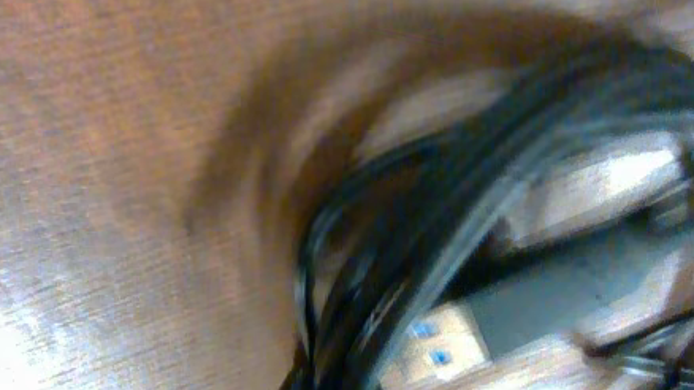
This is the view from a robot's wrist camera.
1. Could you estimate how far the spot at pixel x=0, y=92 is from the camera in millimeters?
64
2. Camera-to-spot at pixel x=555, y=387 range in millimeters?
115
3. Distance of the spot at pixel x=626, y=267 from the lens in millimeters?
97
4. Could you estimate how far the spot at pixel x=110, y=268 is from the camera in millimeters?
78
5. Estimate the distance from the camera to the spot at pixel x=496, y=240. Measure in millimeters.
91
